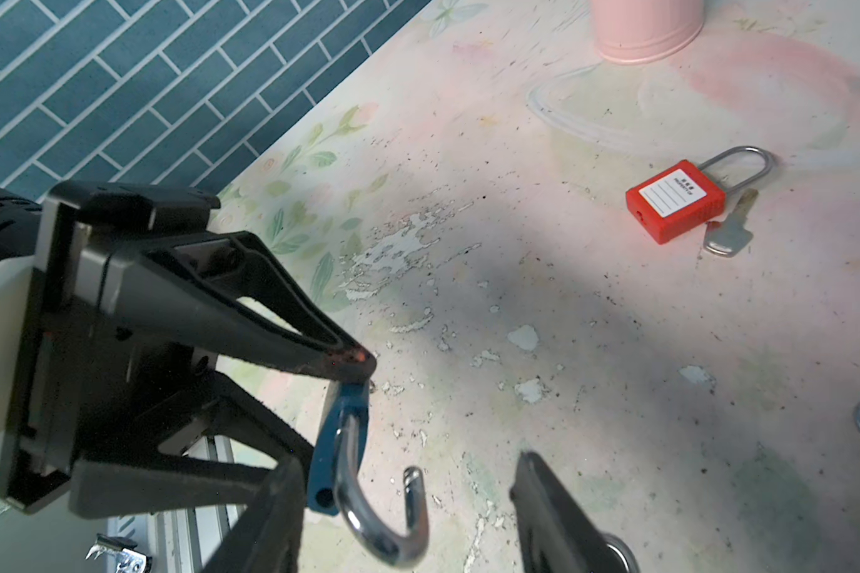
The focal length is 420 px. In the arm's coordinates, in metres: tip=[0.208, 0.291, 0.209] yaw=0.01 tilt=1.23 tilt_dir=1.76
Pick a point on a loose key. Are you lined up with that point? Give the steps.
Loose key: at (727, 231)
Going straight down, the gripper lands at: (410, 483)
Offset right in the image ~ 0.149 m
Offset up in the image ~ 0.159 m
Image right, in the arm's axes = (cos(yaw), sin(yaw)) = (cos(0.01), sin(0.01)) = (1.000, 0.010)
Image up, in the arm's axes = (-sin(yaw), cos(yaw)) = (-0.010, 1.000)
Move = offset right * image right + offset up * image up = 0.149 * (1.000, 0.010) + 0.159 * (-0.010, 1.000) = (0.147, 0.160) m
Target = tip + move = (0.208, 0.291) + (0.147, 0.160) = (0.355, 0.451) m
Distance to move = sqrt(0.147**2 + 0.160**2) = 0.217 m
Lined up (within 0.02 m)? 0.217 >= 0.02, so no
